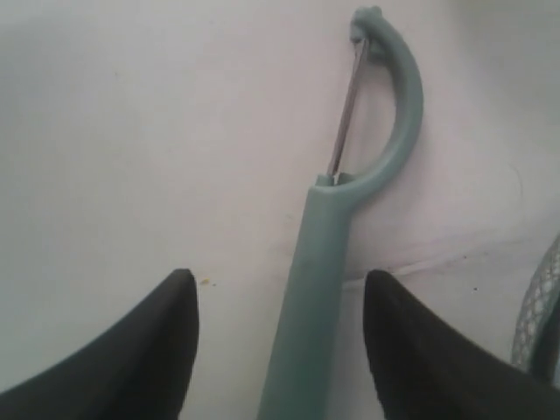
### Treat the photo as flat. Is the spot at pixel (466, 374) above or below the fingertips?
below

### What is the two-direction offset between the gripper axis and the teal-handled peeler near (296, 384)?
6mm right and 41mm down

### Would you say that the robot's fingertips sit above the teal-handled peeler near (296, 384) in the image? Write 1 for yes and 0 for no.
1

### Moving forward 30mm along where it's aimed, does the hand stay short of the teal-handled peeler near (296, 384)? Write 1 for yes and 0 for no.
0

